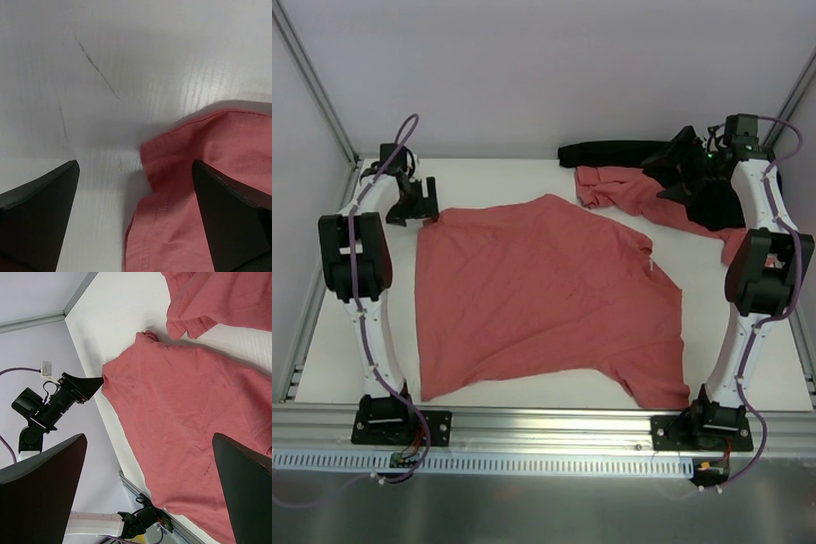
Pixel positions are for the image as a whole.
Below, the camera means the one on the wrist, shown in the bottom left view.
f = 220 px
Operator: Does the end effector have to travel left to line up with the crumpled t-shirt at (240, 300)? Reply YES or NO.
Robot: NO.
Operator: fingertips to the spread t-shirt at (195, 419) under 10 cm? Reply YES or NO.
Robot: NO.
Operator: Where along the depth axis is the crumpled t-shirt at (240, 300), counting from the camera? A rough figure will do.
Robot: 21 cm.
